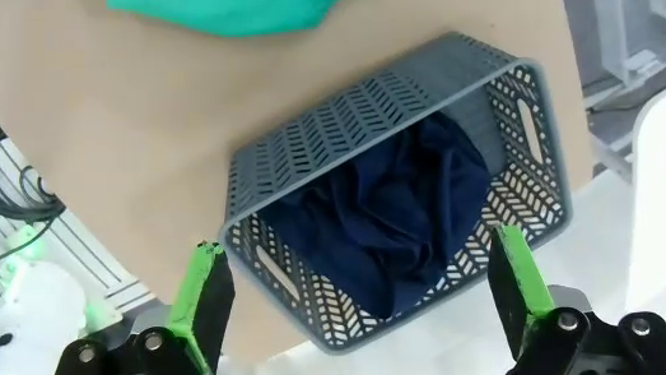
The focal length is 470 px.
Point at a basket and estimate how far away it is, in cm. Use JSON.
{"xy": [460, 77], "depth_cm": 37.6}
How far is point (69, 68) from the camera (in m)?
0.37
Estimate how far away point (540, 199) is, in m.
0.49
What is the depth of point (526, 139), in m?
0.47
